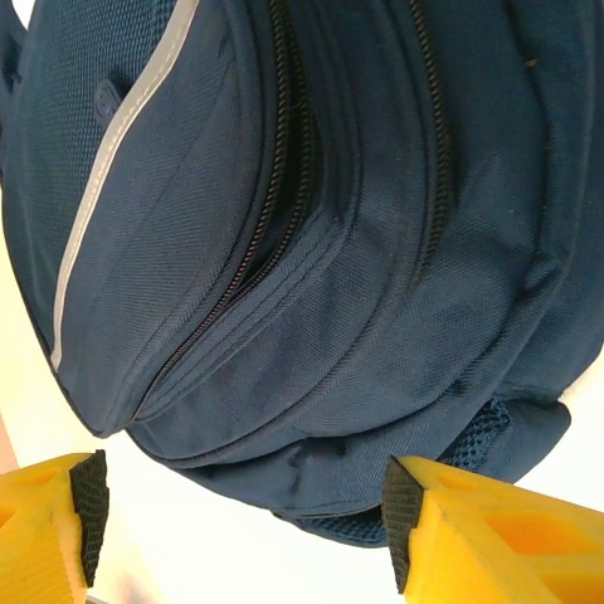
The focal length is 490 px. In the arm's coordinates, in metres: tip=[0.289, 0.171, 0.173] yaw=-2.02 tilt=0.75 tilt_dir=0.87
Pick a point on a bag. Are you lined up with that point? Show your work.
Bag: pixel (312, 229)
Where the gripper would land if lowered vertically: (423, 355)
Error right in the picture ≈ -0.021 m
Error up in the picture ≈ 0.040 m
Picture right, in the arm's axes = (cos(yaw), sin(yaw)) = (cos(-2.02), sin(-2.02)) = (-0.434, -0.901)
Picture up, in the arm's axes = (-sin(yaw), cos(yaw)) = (0.901, -0.434)
Move = error right × picture right + error up × picture up = -0.021 × (-0.434, -0.901) + 0.040 × (0.901, -0.434) = (0.045, 0.002) m
Goal = tip + move = (0.289, 0.171) + (0.045, 0.002) = (0.334, 0.173) m
Length of the move = √(0.045² + 0.002²) = 0.045 m
Lined up (within 0.02 m)? 0.045 ≥ 0.02, so no
